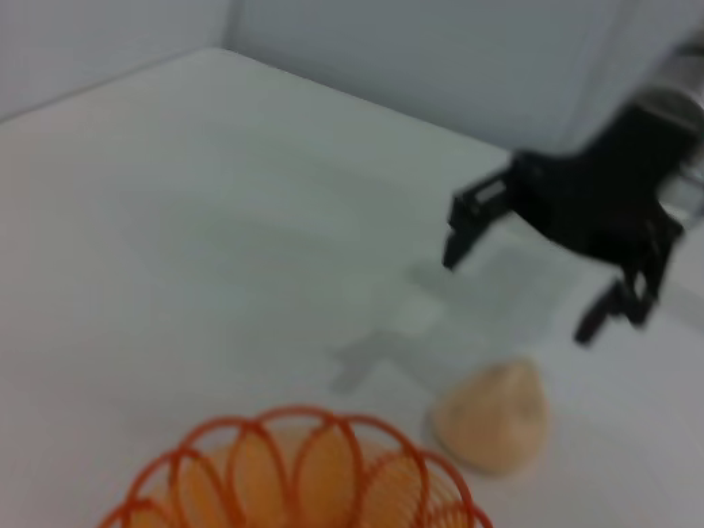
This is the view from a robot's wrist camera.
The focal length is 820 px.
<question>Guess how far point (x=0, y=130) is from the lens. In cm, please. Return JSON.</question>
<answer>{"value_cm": 58.8}</answer>
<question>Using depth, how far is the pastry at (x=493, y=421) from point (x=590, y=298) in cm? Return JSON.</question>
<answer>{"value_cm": 25.4}</answer>
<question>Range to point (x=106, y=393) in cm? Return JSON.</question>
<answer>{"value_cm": 39.0}</answer>
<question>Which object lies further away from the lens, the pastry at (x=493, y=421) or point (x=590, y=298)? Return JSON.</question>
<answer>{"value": "point (x=590, y=298)"}</answer>
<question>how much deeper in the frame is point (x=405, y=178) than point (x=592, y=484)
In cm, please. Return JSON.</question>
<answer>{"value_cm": 29.6}</answer>
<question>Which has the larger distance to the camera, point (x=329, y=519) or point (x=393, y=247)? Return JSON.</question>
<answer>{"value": "point (x=393, y=247)"}</answer>
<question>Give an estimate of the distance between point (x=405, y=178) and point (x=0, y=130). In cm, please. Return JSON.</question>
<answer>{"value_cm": 33.2}</answer>
